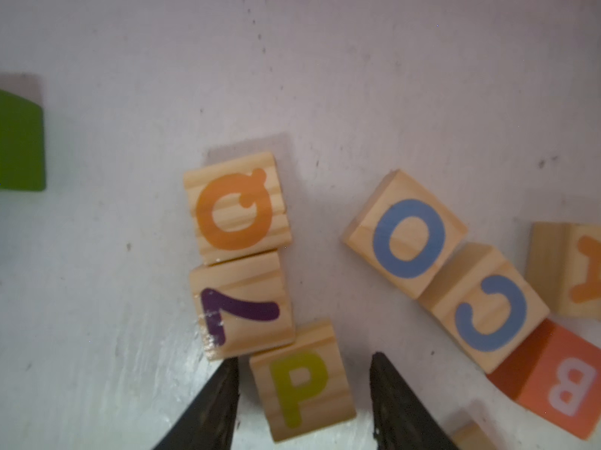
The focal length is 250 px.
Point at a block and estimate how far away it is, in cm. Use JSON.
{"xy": [404, 231], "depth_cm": 8.6}
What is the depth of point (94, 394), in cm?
9.9
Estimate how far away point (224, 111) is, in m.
0.096
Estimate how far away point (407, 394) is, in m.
0.074
